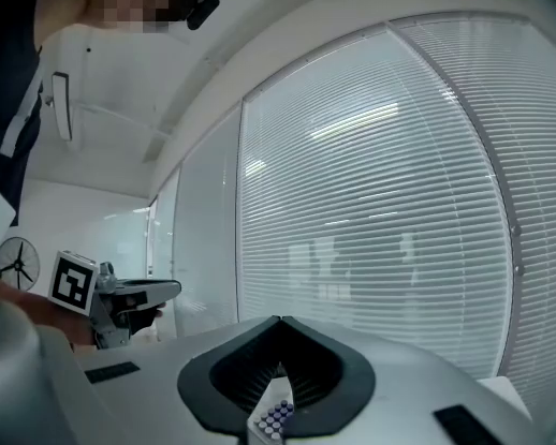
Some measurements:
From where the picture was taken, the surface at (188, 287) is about 114.1 centimetres away.
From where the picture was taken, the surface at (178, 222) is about 140.9 centimetres away.
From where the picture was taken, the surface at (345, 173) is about 52.3 centimetres away.
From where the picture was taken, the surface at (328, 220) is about 53.8 centimetres away.
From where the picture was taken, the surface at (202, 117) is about 144.8 centimetres away.
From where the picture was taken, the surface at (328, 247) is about 52.3 centimetres away.
